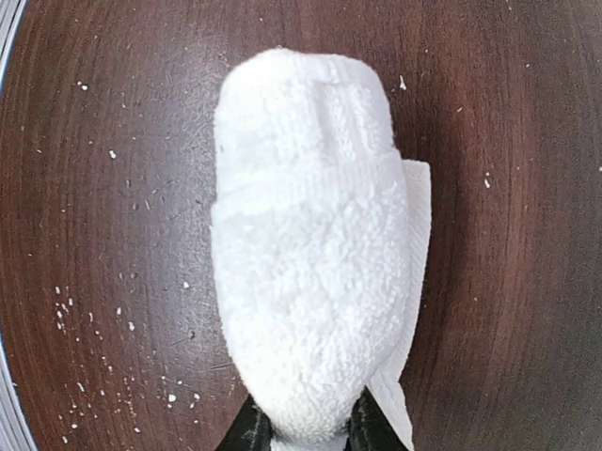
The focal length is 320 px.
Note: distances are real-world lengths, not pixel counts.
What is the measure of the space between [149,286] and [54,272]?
75 millimetres

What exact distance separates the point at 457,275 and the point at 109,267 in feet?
0.491

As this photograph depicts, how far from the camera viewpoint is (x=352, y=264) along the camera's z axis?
0.060 meters

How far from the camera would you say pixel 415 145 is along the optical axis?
10.4 cm

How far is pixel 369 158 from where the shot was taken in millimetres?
61

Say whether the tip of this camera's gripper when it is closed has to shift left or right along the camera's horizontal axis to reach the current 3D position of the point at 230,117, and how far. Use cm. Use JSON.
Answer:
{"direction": "left", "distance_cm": 1.7}

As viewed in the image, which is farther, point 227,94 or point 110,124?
point 110,124

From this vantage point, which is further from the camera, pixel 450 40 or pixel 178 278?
pixel 178 278

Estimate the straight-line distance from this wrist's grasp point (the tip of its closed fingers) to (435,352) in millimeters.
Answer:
49

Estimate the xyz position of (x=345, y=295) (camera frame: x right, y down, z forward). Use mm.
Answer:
(8, 14, 60)

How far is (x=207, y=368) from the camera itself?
0.407 feet

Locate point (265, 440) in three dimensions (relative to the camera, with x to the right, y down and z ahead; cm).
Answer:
(-1.0, 5.3, 6.6)

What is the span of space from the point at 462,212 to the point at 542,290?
0.047 m

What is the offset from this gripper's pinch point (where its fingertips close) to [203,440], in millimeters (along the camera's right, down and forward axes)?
(-52, 53, 36)

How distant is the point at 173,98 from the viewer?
121mm

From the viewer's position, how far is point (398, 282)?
64 millimetres

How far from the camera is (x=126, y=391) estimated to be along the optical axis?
135 mm

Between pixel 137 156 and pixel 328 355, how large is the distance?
0.382 ft

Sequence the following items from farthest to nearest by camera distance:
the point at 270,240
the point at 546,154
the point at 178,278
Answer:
the point at 178,278, the point at 546,154, the point at 270,240

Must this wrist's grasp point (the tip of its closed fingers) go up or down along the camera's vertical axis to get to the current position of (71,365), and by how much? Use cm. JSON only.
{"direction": "down", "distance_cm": 3.1}

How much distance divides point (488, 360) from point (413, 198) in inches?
2.86

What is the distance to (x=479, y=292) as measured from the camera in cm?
10.2

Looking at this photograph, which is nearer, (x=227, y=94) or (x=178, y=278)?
(x=227, y=94)

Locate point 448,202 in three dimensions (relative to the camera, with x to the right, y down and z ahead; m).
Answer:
(0.049, -0.007, 0.103)

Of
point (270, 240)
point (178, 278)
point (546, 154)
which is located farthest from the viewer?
point (178, 278)

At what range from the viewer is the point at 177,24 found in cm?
11.9

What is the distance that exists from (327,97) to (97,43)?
0.156m
